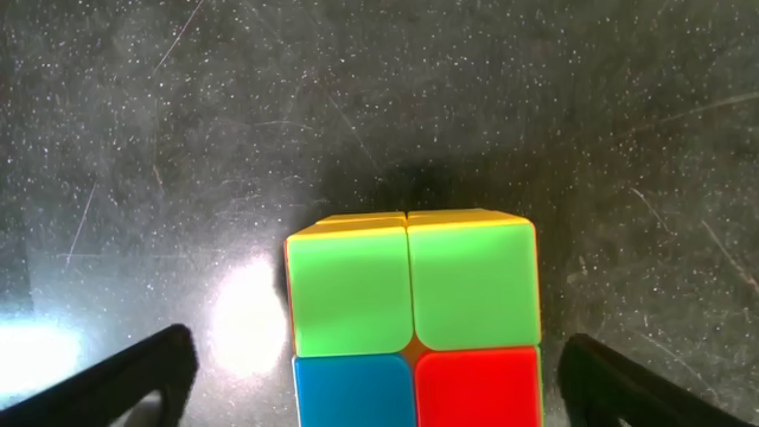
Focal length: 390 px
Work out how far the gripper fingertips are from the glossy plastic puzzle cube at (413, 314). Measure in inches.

0.9 in.

